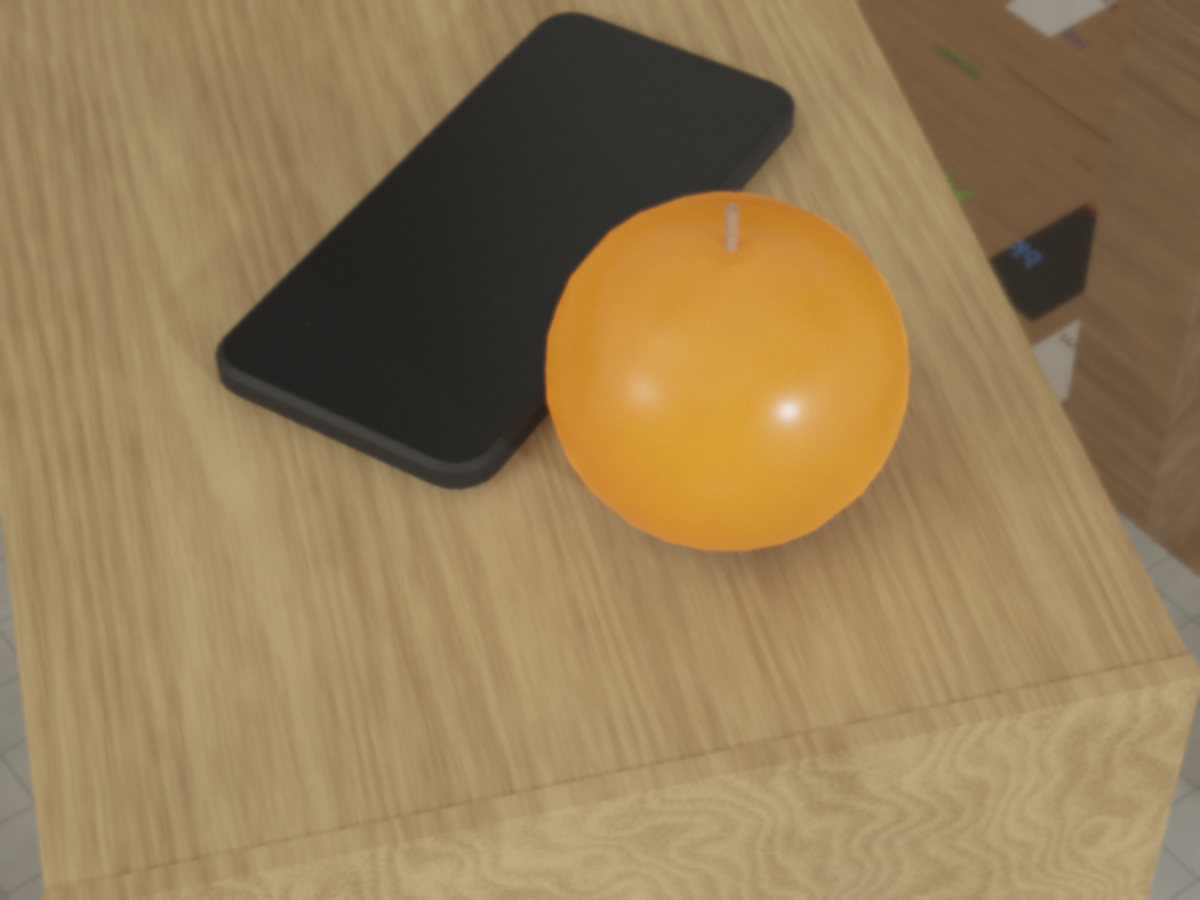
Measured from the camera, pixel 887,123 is 639 mm away.
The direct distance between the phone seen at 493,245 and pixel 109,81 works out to 122 mm.
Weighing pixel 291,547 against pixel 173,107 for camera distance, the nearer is pixel 291,547.
